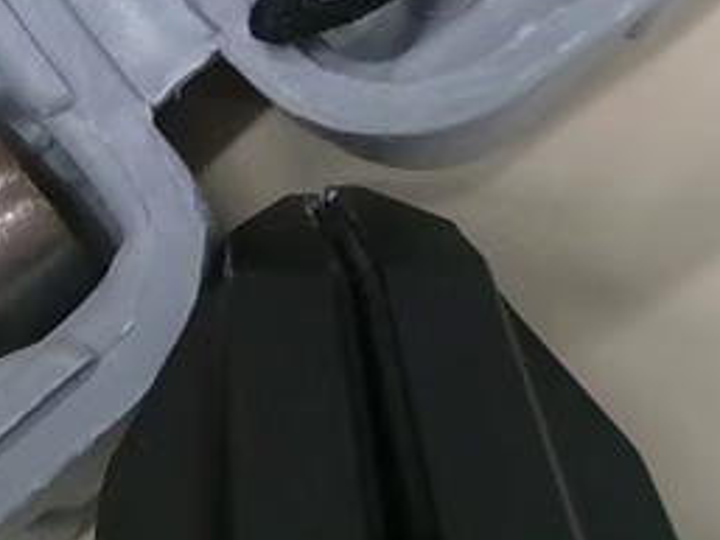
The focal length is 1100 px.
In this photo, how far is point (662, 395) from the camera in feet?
0.308

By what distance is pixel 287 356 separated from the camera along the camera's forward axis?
0.239ft

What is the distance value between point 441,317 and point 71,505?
0.122ft

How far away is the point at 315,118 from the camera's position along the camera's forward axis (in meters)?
0.087

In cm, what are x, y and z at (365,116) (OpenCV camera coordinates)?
(0.0, -1.2, 8.6)

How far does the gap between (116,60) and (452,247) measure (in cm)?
3.1

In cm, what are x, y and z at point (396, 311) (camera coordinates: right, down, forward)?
(0.2, 0.3, 7.8)

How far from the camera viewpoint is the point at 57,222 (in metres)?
0.089

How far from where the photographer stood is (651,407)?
3.70 inches

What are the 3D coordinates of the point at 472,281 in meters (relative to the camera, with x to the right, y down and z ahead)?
(0.008, 0.001, 0.082)

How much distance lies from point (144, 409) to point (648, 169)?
0.161ft

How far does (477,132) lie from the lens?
88 mm

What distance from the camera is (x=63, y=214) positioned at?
90 millimetres

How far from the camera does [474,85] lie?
0.084m

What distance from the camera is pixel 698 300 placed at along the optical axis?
0.095m
